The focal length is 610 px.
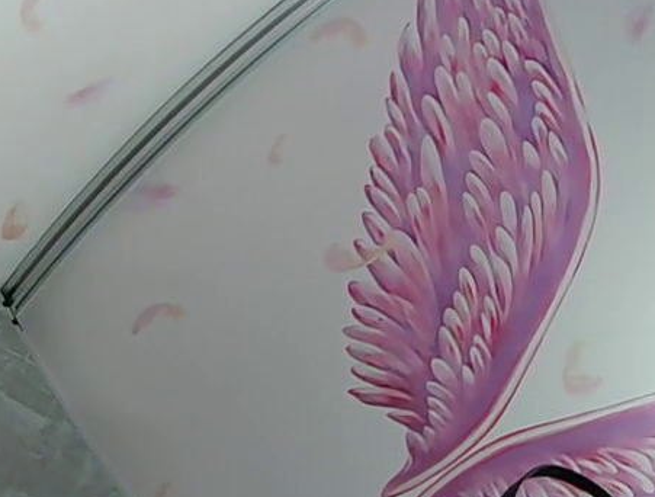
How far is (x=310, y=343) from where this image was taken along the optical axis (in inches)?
27.19

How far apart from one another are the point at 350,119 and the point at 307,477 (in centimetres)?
41.5

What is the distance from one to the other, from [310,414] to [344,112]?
0.35 metres

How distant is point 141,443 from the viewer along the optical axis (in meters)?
0.72

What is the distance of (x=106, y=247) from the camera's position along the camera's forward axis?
0.75m

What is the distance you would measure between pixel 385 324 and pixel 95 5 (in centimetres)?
45.3

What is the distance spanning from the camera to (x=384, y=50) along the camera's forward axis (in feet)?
2.26

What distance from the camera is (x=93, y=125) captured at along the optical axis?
2.097ft

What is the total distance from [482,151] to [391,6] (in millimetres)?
208

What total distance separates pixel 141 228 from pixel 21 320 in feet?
0.76

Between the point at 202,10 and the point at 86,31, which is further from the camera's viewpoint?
the point at 202,10

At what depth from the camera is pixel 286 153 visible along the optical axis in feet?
2.32

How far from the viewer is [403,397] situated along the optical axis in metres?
0.67

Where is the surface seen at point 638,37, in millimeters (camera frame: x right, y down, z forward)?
(364, -263, 629)

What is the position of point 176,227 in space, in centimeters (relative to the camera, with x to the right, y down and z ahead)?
(-18.4, -2.8, 72.9)

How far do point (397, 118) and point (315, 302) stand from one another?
22.8 cm

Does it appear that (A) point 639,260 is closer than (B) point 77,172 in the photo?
Yes

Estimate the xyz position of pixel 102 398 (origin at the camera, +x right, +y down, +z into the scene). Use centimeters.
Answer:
(-29.5, 18.7, 73.6)

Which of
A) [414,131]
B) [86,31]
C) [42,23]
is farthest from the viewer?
[414,131]

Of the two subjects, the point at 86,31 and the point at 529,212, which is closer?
the point at 86,31

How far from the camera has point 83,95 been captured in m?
0.58

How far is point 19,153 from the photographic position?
578mm

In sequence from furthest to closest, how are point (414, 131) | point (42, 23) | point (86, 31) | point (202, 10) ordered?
point (414, 131), point (202, 10), point (86, 31), point (42, 23)
